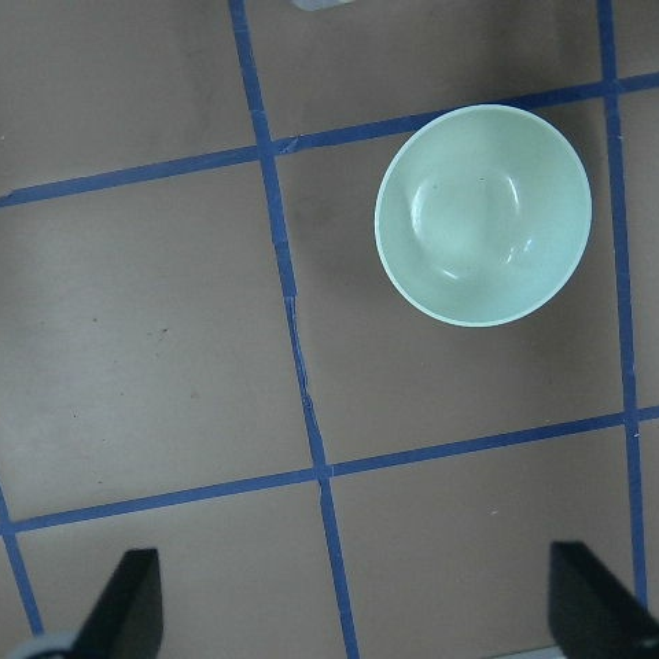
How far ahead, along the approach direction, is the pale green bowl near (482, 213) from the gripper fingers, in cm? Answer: 29.9
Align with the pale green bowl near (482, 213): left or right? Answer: right
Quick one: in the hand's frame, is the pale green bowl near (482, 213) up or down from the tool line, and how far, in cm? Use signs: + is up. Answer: 10.6
